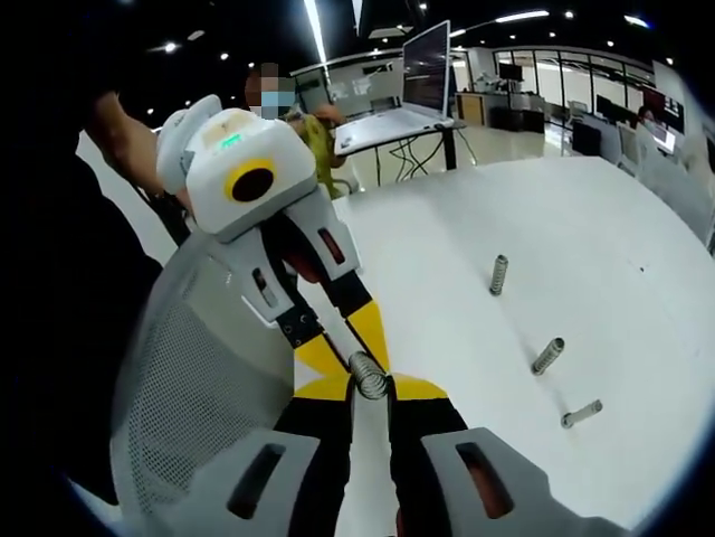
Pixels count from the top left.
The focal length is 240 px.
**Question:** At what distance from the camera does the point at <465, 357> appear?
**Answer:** 22.7 cm

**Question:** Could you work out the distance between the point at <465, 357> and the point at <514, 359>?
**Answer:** 5.7 cm

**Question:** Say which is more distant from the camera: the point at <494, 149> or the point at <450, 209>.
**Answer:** the point at <494, 149>

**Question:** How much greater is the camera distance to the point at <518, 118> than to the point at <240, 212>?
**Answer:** 301.5 cm

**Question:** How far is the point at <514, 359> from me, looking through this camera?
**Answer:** 20.6 cm

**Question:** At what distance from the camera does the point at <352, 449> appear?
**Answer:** 18.3 cm

